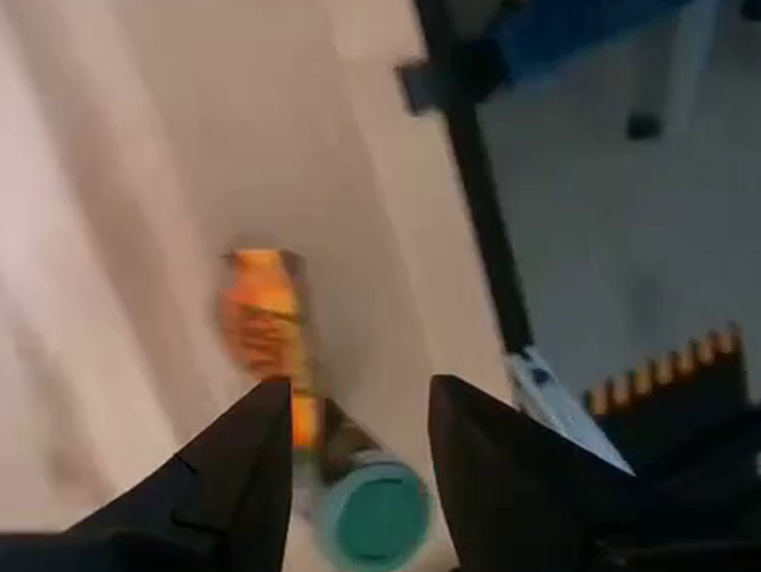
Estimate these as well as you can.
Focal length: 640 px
[request] Would the flat orange packet at (264,317) appear on the left or right if this photo were shown mirrored?
[reply] right
[request] Which way should a virtual pan shift the view, right or left, so that the flat orange packet at (264,317) drifts toward the centre?
[reply] left
